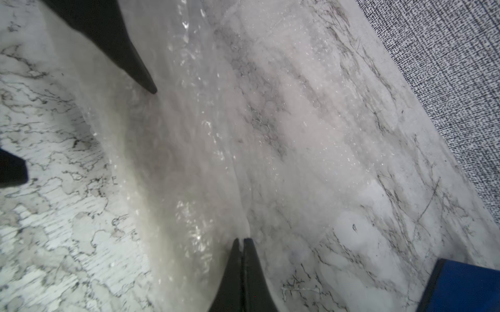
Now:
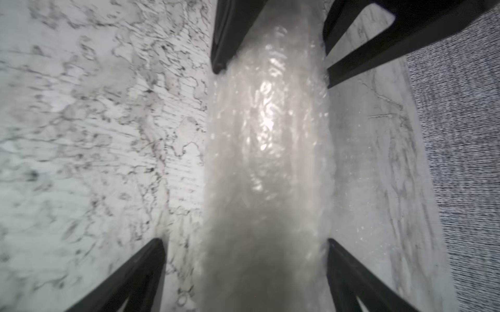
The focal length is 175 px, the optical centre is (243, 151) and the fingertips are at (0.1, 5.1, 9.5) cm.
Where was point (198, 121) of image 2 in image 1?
[89, 210]
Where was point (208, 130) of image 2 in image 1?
[106, 207]
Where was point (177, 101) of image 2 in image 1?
[54, 213]
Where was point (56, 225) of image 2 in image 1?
out of view
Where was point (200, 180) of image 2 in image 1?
[127, 252]
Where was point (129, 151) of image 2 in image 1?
[45, 291]
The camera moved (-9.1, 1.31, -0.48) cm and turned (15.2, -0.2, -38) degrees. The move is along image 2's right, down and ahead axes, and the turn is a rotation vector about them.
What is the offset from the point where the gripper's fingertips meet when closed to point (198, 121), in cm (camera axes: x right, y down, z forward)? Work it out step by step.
In image 1: (89, 210)
Lens distortion: small
With the camera's turn undone = (89, 210) rotated by (-15.2, 0.2, 38) degrees = (65, 144)
Parallax in x = 65 − 198 = -133 px
Pixels from centre = 65 − 243 = -178 px
Depth = (focal length × move right − pixels from centre × move ahead) / parallax = (175 × (-9.1) − (-178) × (-0.48)) / (-133) = (-1592.5 − 85.44) / (-133) = -1677.94 / (-133) = 12.6 cm
Right of the camera ≈ -3.3 cm
Down from the camera ≈ -2.0 cm
Offset = (right, down, depth) − fingertips = (-3.3, -2.0, 12.6) − (0.1, 5.1, 9.5) = (-3.4, -7.1, 3.1) cm
Is that point where the fingertips would close? no
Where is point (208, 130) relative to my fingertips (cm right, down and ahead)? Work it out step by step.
In image 1: (106, 207)
Lens distortion: small
With the camera's turn undone = (106, 207) rotated by (-15.2, 0.2, 38) degrees = (80, 153)
Parallax in x = 80 − 208 = -128 px
Pixels from centre = 80 − 243 = -163 px
Depth = (focal length × move right − pixels from centre × move ahead) / parallax = (175 × (-9.1) − (-163) × (-0.48)) / (-128) = (-1592.5 − 78.24) / (-128) = -1670.74 / (-128) = 13.1 cm
Right of the camera = (x − centre x) × depth / focal length = (208 − 243) × 13.1 / 175 = -2.6 cm
Down from the camera = (y − centre y) × depth / focal length = (130 − 151) × 13.1 / 175 = -1.6 cm
Offset = (right, down, depth) − fingertips = (-2.6, -1.6, 13.1) − (0.1, 5.1, 9.5) = (-2.7, -6.7, 3.6) cm
Is that point where the fingertips would close? no
